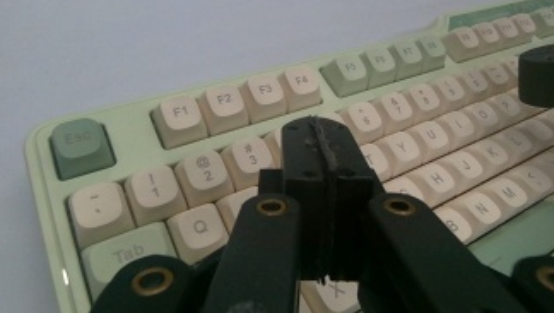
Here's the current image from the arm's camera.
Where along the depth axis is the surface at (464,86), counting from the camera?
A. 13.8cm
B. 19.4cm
B
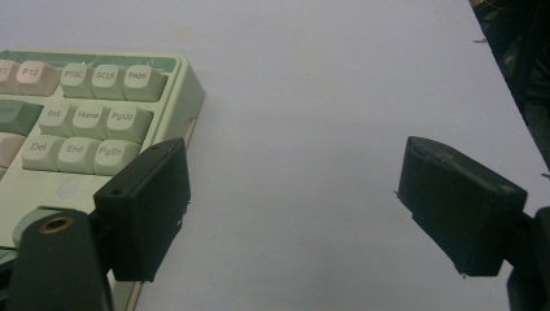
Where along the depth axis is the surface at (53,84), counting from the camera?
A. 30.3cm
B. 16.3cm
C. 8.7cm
B
